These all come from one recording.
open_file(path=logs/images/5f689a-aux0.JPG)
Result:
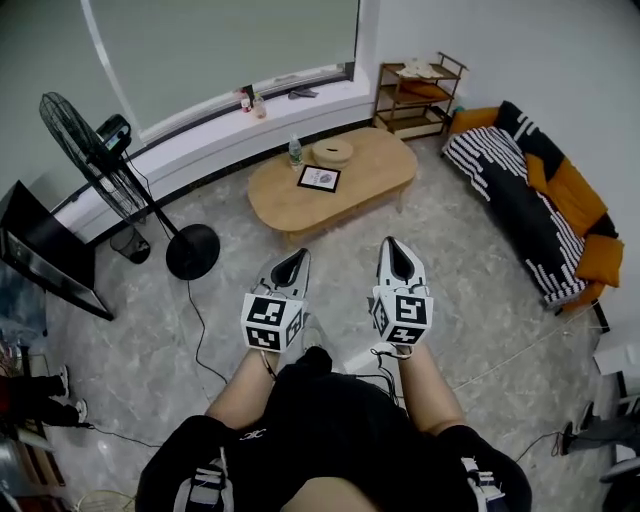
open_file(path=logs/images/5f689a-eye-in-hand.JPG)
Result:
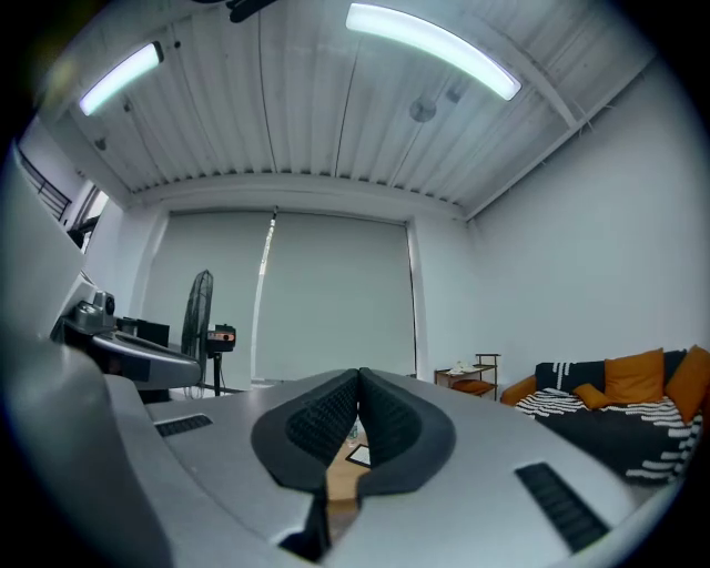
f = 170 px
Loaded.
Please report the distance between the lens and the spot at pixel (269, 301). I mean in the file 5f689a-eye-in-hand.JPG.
I'd estimate 172 centimetres.
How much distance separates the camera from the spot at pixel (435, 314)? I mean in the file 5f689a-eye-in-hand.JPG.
Close to 187 centimetres.
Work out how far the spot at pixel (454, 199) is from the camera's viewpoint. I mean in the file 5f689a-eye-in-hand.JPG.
Looks like 230 centimetres.
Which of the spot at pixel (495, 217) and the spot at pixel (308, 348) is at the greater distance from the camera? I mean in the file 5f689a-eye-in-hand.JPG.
Looks like the spot at pixel (495, 217).
